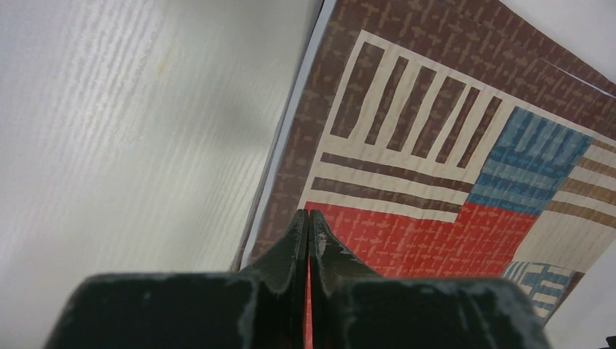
How far does point (x=184, y=141) sit from point (x=394, y=206), in cm?
Approximately 15.1 cm
Determine the additional camera distance of point (x=79, y=75) over point (x=323, y=242). Report lengths in cm.
Approximately 4.0 cm
What's the camera depth reading for point (x=195, y=158), in cm?
Approximately 17.3 cm
Depth reading at point (x=394, y=206), in cm?
Approximately 23.2 cm
please estimate depth for point (x=184, y=141)
Report lengths in cm.
Approximately 16.7 cm
What distance is point (x=179, y=172) from the camera at, in cm?
Approximately 17.3 cm
From this vantage point, how far off is point (x=248, y=119), in cm?
Approximately 17.3 cm
How much is the distance from point (x=179, y=172) to point (x=195, y=158), in cm?
Approximately 1.2 cm
